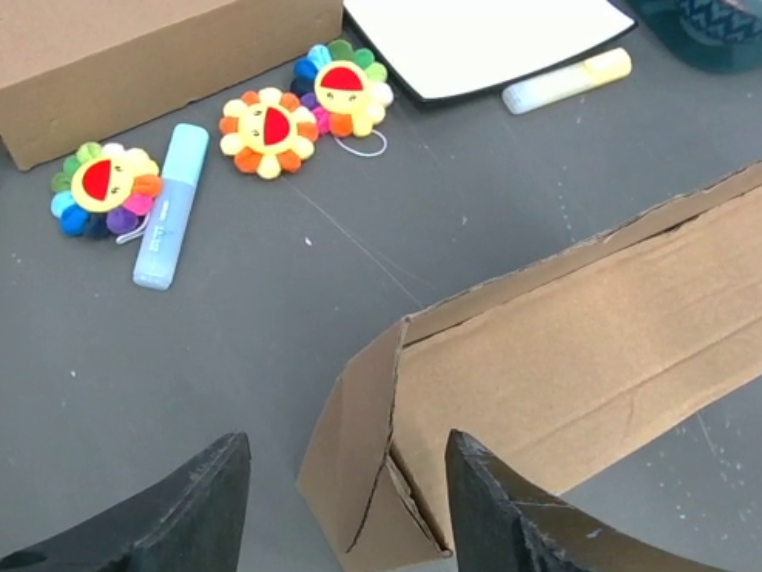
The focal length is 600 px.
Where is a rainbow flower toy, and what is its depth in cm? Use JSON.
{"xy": [108, 185], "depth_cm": 37.4}
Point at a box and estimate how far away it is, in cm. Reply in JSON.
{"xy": [571, 358], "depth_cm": 18.8}
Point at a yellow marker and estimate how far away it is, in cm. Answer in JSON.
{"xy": [605, 68], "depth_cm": 47.4}
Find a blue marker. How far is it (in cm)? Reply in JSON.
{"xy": [156, 262], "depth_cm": 36.7}
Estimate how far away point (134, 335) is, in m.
0.362
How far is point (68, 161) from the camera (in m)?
0.385
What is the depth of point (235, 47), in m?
0.409
